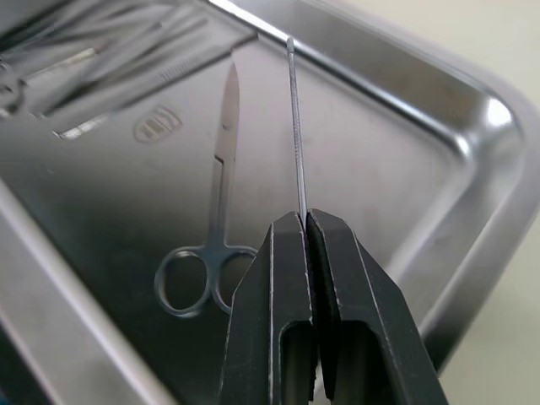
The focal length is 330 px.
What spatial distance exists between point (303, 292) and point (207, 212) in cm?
8.5

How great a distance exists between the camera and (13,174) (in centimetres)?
15.0

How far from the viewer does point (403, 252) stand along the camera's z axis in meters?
0.130

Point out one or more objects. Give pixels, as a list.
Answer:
- thin wire-like instrument (296, 127)

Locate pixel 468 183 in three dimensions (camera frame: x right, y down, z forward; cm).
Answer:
(9.1, -0.7, 15.0)

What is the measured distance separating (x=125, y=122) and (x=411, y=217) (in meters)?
0.148

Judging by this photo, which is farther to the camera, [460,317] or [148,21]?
[148,21]

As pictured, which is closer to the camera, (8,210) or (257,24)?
(8,210)

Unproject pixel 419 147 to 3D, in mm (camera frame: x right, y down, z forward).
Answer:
(72, -25, 158)

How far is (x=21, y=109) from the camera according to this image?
0.178 metres

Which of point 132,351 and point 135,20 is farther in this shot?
point 135,20

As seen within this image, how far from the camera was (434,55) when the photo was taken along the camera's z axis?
6.72 inches

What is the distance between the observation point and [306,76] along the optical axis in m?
0.180

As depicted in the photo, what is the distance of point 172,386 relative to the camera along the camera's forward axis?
101mm

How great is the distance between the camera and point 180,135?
0.164 metres

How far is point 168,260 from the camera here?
12.6cm

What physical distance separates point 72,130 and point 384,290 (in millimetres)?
173

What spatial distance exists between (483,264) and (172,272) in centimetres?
11.4
